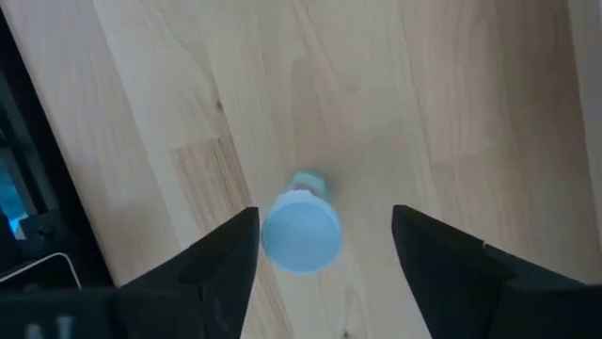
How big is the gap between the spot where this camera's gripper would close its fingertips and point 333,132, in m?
0.060

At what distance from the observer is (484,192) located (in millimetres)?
155

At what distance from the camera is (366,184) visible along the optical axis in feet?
0.521

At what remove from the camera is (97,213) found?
0.176 m

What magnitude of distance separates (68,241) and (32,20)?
0.118 metres

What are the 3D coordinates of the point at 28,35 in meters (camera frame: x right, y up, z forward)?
(-0.143, 0.070, 0.160)

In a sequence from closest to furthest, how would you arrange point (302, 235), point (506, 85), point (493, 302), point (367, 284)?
point (493, 302), point (302, 235), point (506, 85), point (367, 284)

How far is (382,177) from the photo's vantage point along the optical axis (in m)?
0.158

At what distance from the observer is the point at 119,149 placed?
167 mm

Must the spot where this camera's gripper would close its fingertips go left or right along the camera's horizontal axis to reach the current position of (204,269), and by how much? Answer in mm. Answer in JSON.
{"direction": "left", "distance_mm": 30}

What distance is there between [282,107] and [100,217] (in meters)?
0.124

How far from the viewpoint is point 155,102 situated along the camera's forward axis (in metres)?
0.160

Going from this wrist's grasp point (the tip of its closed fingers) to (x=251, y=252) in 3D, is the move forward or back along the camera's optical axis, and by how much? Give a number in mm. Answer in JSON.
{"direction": "back", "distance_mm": 20}

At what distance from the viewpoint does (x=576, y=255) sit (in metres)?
0.157

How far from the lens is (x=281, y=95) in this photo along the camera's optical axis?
154 millimetres

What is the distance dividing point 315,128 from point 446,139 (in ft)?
0.214

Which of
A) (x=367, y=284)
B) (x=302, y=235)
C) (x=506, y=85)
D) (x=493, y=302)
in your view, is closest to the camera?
(x=493, y=302)

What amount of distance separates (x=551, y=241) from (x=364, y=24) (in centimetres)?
14.6

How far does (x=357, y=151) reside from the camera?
0.156 metres

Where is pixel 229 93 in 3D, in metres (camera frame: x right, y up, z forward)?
(-0.036, 0.039, 0.156)

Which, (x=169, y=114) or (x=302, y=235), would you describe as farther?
(x=169, y=114)

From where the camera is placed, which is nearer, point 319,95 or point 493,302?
point 493,302

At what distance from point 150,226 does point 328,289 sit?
0.350ft

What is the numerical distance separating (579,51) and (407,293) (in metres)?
0.132

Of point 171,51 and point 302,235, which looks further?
point 171,51

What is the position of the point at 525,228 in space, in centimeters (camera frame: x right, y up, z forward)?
(11.6, -3.0, 15.7)

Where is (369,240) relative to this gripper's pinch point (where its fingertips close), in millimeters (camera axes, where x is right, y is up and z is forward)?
(26, -19, 55)
